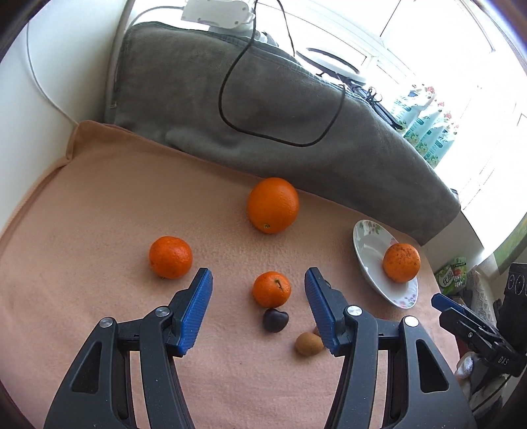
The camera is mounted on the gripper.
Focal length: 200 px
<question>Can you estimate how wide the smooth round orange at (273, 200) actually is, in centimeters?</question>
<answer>Approximately 6.8 centimeters.</answer>
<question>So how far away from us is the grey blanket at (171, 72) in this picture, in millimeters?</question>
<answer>I'd estimate 204 millimeters.</answer>
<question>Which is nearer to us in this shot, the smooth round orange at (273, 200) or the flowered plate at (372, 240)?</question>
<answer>Looks like the smooth round orange.</answer>
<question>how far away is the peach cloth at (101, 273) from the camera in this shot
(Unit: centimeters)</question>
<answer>Estimated at 13.7 centimeters.</answer>
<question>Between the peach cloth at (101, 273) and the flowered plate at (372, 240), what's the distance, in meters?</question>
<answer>Roughly 0.405 meters.</answer>
